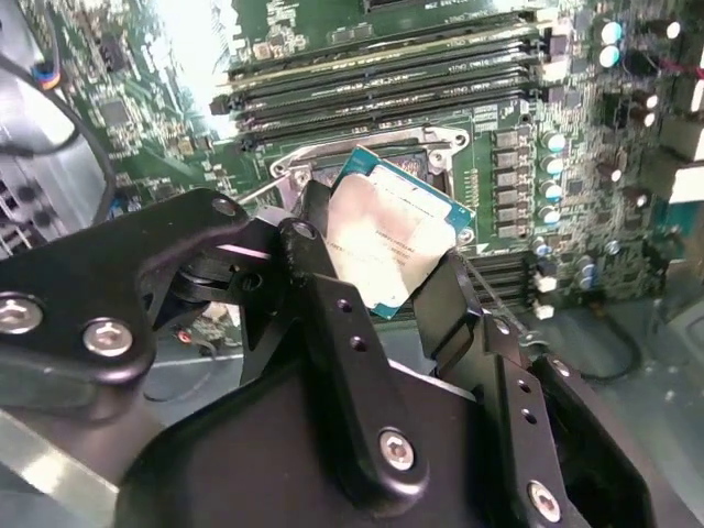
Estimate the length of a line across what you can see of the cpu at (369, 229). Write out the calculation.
True span ≈ 4.2 cm
Edges: (328, 205), (433, 267)
Span in pixels = √((433 - 328)² + (267 - 205)²) = 122 px
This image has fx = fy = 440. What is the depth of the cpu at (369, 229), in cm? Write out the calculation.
Distance = focal length × true span / span in pixels = 440 × 4.2 / 122 = 15.1 cm
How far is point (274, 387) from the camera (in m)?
0.07
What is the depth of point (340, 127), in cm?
21.7
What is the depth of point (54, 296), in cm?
6.3
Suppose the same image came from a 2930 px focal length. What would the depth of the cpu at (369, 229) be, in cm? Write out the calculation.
Distance = focal length × true span / span in pixels = 2930 × 4.2 / 122 = 100.9 cm
